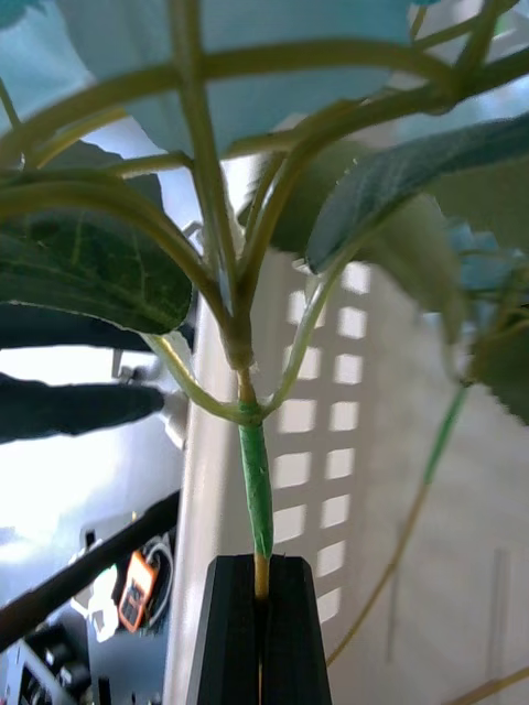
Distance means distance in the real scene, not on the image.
Q: Tell me how far it is between the point at (375, 685) and the point at (347, 391).
A: 15.3 cm.
Q: How far are the point at (295, 322) and the point at (54, 548) from each other?
A: 197.1 cm.
Q: I'd like the distance from the camera to the point at (133, 455).
A: 151.9 cm.
Q: Estimate depth: the point at (375, 685).
A: 22.2 cm.
